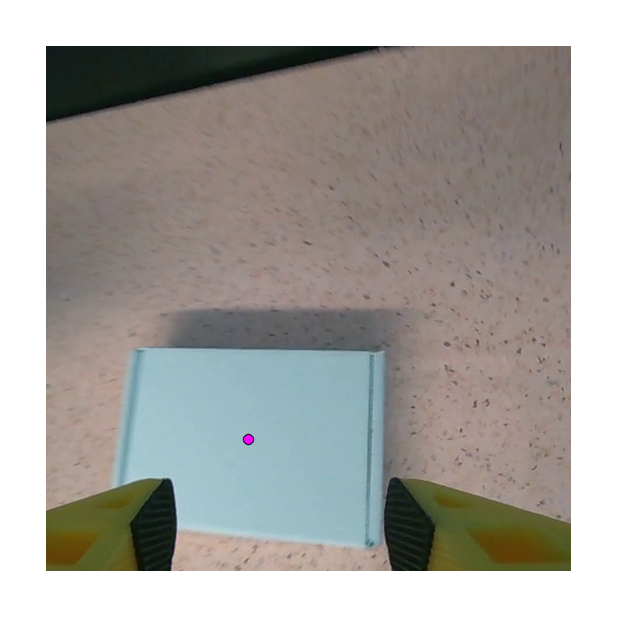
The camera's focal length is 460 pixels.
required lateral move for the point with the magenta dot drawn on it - Left
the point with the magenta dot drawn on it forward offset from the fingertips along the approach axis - 13 cm
